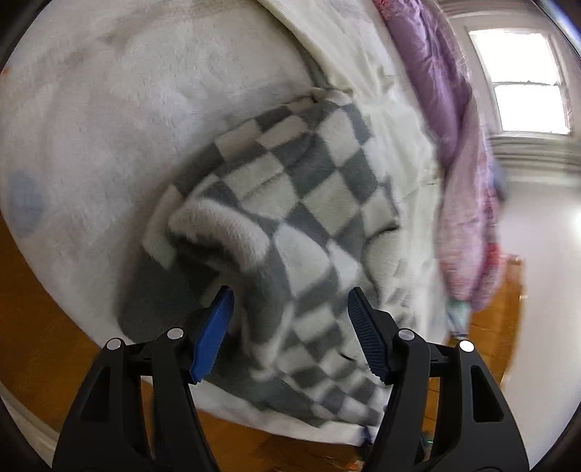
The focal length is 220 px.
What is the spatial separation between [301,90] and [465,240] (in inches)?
30.91

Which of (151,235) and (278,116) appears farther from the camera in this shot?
(278,116)

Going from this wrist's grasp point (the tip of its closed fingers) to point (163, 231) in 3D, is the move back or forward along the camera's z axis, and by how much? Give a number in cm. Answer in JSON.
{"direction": "forward", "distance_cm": 3.2}

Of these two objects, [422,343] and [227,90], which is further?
[227,90]

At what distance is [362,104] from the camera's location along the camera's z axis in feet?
0.983

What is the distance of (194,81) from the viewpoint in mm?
165

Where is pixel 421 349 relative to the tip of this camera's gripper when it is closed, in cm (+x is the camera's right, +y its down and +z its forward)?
(4.8, 0.7, -6.8)

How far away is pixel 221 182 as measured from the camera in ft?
0.519

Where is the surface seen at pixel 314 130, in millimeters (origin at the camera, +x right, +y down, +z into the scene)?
(22, -93, 184)

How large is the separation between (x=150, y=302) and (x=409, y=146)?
19.71 inches

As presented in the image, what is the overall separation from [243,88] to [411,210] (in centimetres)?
40.8

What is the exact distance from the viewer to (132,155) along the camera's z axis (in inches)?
5.75

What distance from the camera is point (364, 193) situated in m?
0.236

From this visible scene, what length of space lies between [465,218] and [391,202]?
0.626m

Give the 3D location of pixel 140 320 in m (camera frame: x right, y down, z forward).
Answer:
(-0.135, 0.078, 0.156)

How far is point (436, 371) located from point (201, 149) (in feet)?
0.746

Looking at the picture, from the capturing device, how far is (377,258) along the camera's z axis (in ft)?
0.880

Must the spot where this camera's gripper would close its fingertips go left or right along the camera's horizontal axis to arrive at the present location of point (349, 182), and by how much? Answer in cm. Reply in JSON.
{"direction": "right", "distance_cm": 6.1}

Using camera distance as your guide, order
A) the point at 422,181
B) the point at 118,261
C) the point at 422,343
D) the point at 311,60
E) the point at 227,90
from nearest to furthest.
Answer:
1. the point at 422,343
2. the point at 118,261
3. the point at 227,90
4. the point at 311,60
5. the point at 422,181

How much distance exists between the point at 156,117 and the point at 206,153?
61mm

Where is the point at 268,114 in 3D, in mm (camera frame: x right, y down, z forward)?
(-21, -121, 202)

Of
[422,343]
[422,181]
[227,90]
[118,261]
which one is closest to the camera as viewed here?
[422,343]

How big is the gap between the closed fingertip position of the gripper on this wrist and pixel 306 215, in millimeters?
89

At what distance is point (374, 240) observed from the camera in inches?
10.55

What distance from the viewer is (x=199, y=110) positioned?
0.175 meters

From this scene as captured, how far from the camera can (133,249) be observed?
0.157 meters
